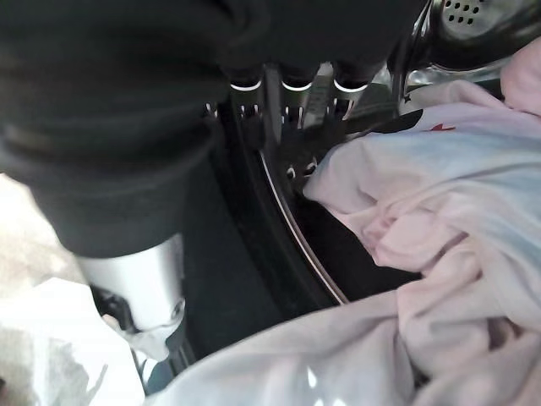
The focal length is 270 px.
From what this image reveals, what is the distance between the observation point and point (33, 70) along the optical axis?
4.1 cm

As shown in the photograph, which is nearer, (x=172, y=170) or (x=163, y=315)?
(x=172, y=170)

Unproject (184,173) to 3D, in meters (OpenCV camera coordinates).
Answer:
(-0.017, -0.010, 0.064)

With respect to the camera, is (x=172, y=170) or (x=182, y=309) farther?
(x=182, y=309)

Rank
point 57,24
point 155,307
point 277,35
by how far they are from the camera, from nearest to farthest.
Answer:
1. point 57,24
2. point 277,35
3. point 155,307

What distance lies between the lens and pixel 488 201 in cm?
11.0

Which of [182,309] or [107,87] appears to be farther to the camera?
[182,309]

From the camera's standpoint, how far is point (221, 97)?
6.1 centimetres

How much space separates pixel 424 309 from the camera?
4.06 inches

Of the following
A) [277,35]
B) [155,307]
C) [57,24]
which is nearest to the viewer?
[57,24]

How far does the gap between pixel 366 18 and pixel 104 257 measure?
8.6cm

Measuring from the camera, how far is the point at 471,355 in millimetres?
92

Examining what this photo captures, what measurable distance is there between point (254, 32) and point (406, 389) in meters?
0.118

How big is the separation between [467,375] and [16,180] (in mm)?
137

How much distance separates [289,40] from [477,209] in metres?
0.105

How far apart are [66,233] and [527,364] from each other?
0.473 ft

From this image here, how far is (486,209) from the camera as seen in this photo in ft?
0.360

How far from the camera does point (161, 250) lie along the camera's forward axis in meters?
0.074

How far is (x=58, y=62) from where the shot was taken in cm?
4.0

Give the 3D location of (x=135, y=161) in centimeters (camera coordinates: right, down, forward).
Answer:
(-2.5, -1.1, 5.6)

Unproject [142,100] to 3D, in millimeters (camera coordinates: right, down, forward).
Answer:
(-21, -21, 49)

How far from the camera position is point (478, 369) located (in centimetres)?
8.9

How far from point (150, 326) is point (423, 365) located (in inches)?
3.83
